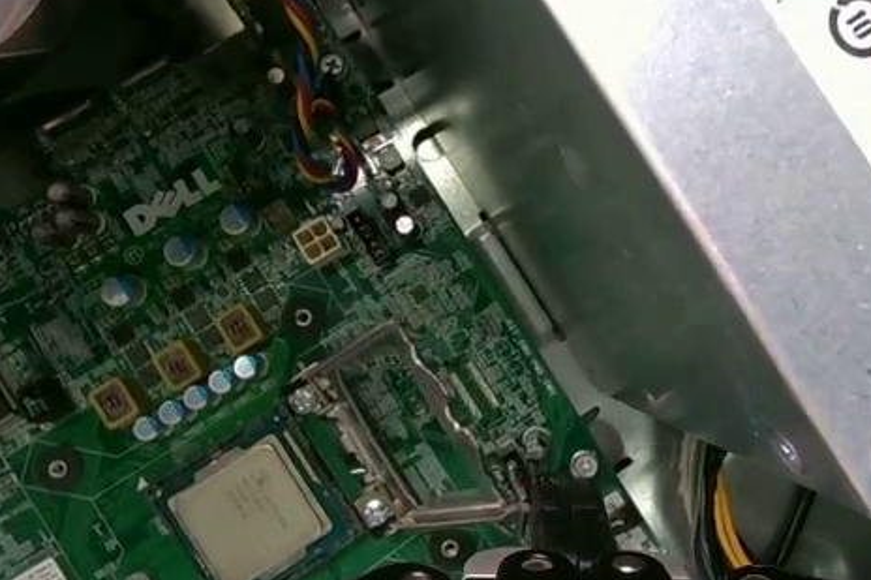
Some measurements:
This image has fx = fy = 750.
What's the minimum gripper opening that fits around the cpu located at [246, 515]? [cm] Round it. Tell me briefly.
The physical width of the cpu located at [246, 515] comes out to 3 cm.
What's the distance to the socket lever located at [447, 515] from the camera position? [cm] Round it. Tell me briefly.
The camera sees the socket lever located at [447, 515] at a depth of 21 cm.
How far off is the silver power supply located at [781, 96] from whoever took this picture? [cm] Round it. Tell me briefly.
The distance from the camera to the silver power supply located at [781, 96] is 7 cm.
